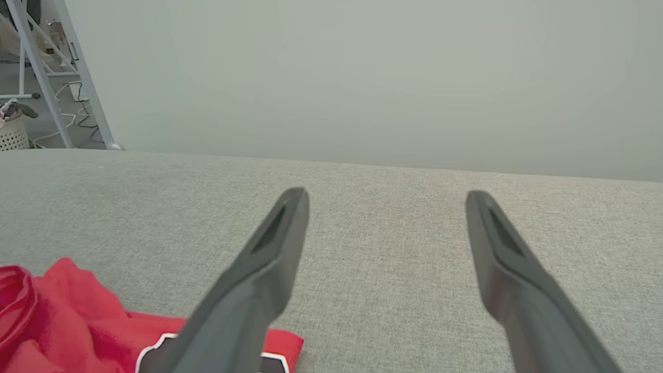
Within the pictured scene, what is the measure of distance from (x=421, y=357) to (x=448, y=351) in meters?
0.018

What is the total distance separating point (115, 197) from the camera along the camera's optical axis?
0.439m

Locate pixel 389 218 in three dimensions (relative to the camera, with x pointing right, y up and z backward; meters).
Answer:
(0.054, -0.030, -0.368)

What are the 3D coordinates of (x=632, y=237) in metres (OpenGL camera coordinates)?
(0.261, -0.045, -0.320)

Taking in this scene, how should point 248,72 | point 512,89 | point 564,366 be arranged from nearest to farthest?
point 564,366, point 512,89, point 248,72

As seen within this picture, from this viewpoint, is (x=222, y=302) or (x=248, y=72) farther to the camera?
(x=248, y=72)

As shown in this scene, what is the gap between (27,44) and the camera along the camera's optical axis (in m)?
1.383

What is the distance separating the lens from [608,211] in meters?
0.360

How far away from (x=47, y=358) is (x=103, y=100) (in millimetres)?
765

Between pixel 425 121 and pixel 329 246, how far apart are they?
1.218 ft

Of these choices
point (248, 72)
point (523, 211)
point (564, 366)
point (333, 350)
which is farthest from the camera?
point (248, 72)

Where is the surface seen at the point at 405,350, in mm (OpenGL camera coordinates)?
(46, -101, -246)

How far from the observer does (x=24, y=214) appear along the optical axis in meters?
0.424

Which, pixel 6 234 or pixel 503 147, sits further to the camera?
pixel 503 147

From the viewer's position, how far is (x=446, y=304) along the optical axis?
0.896 feet

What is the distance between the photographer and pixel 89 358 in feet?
0.706

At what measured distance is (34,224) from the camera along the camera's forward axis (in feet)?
1.329

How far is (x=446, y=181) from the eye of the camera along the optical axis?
440 mm

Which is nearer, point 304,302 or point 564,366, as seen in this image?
point 564,366

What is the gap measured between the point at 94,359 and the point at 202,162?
325 millimetres

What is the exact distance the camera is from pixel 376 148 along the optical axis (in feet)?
2.269

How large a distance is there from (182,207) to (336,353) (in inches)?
9.14

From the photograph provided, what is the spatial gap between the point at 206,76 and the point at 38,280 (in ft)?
1.678
